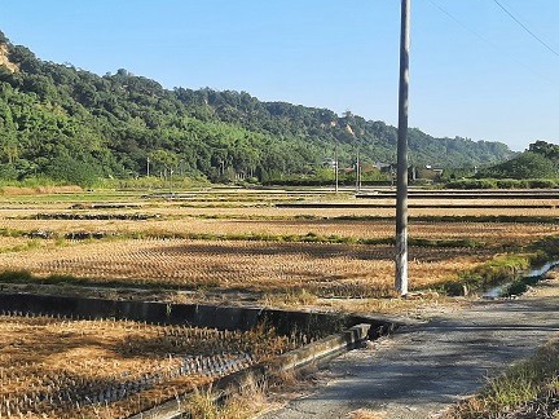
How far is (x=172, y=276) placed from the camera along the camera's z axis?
20.6 meters

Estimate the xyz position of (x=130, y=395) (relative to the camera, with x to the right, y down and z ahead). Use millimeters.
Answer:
(-1731, 2152, 9257)

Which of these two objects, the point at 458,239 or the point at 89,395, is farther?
the point at 458,239

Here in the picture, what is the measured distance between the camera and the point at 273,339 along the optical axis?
1326 centimetres

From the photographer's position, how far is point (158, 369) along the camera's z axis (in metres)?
10.8

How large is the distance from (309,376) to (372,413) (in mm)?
1871

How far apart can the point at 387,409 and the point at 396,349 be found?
3.23m

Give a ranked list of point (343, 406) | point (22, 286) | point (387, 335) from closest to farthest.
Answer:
point (343, 406) < point (387, 335) < point (22, 286)

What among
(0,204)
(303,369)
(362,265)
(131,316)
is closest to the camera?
(303,369)

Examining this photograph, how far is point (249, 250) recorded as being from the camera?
92.0ft

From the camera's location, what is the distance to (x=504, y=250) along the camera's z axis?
27.0m

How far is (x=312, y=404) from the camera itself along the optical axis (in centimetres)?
838

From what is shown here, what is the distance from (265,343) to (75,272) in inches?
403

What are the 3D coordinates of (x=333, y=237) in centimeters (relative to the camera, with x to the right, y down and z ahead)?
(215, 113, 3233)

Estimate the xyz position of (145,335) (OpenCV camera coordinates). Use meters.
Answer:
(-2.27, 2.14, 13.53)

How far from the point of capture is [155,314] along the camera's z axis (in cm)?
1542

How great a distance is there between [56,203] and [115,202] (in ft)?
16.8

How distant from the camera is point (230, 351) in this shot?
40.3 feet

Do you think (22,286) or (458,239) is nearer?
(22,286)

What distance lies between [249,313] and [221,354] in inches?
104

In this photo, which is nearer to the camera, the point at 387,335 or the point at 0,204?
the point at 387,335

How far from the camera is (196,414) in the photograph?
25.1 ft

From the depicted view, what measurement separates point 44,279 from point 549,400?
47.5ft
